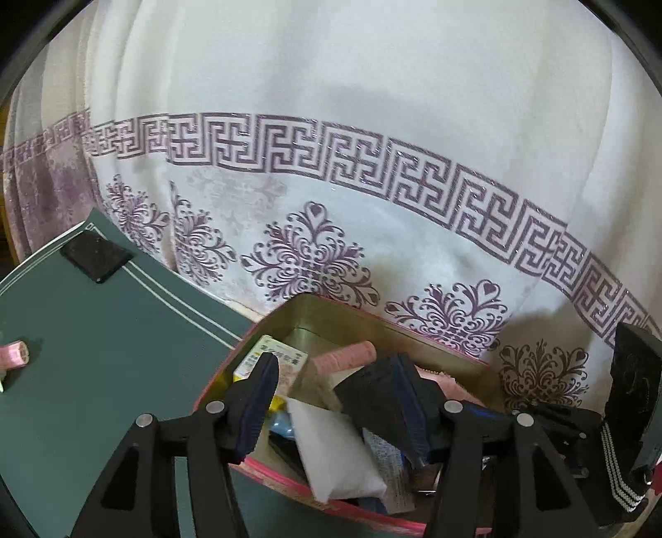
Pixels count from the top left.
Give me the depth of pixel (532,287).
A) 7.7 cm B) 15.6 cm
B) 15.6 cm
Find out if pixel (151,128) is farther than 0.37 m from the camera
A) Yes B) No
B) No
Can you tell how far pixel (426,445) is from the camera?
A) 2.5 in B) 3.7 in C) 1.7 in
A) 2.5 in
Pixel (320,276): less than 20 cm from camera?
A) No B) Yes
A) No
